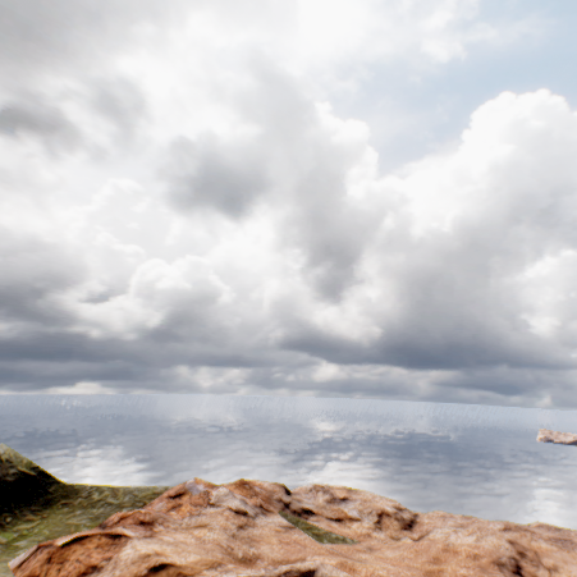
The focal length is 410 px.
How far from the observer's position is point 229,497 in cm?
2747

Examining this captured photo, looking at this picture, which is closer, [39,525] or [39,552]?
[39,552]

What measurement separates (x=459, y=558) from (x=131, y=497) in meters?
24.9

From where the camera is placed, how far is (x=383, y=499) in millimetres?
42968

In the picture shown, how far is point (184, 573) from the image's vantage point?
16.9 m

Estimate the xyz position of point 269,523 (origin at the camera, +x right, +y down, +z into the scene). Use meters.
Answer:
(-1.06, 15.98, 27.28)

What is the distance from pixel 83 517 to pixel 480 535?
32.8m

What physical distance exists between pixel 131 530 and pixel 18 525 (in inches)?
489

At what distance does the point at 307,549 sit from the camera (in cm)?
2448

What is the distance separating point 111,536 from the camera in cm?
2003

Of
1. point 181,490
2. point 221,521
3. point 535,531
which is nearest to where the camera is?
point 221,521

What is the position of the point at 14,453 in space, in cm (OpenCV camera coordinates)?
(-2015, 1264, 3243)

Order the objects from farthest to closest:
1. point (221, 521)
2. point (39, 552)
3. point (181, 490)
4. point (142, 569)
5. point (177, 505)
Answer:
point (181, 490), point (177, 505), point (221, 521), point (39, 552), point (142, 569)

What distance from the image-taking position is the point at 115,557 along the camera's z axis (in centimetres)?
1829

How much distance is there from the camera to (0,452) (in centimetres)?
3204

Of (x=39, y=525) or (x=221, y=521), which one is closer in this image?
(x=221, y=521)

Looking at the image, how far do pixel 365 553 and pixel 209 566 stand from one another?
16195mm

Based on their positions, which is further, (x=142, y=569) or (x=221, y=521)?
(x=221, y=521)

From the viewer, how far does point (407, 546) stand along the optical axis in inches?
1245

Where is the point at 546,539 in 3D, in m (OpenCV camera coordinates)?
(25.11, 24.50, 36.79)

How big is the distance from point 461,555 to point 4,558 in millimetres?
29975

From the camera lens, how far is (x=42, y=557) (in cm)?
1912

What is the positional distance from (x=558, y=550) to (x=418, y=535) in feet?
40.9
